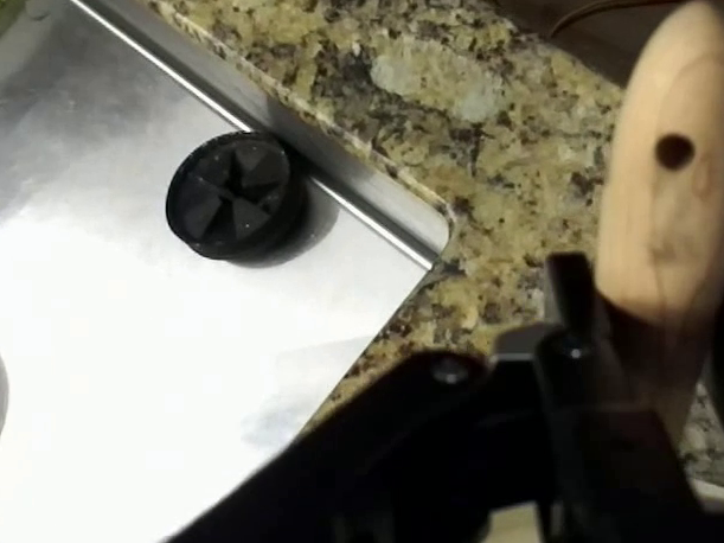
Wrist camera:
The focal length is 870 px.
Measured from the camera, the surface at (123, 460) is 55.3 centimetres away.
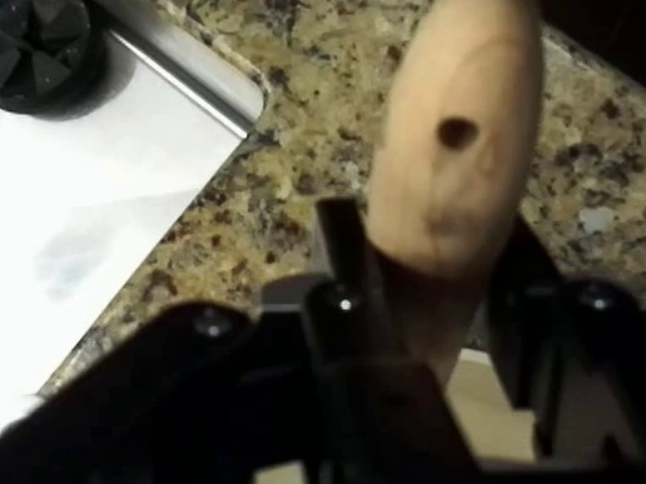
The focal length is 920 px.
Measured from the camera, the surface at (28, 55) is 53.0 centimetres away.
